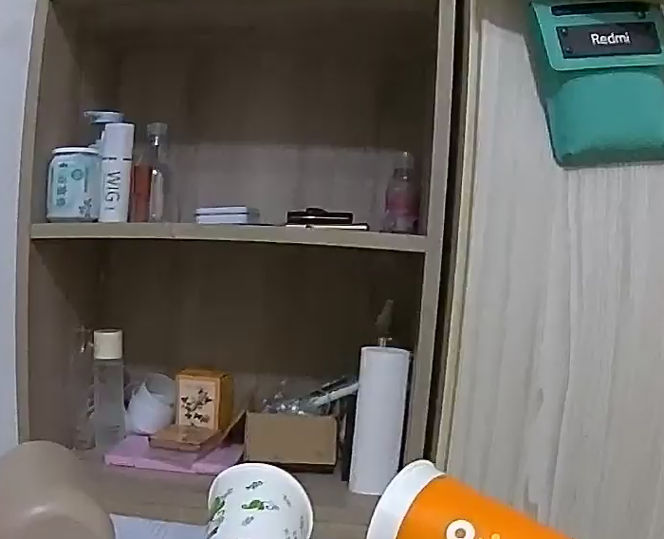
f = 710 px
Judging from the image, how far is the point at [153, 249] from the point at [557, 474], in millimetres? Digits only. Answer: 671
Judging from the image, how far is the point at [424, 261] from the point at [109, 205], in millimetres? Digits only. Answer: 379
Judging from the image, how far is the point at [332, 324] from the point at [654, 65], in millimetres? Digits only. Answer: 596
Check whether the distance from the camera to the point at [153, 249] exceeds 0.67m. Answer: Yes.
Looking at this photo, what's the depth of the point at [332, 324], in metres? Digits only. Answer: 1.046
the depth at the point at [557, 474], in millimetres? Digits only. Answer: 689
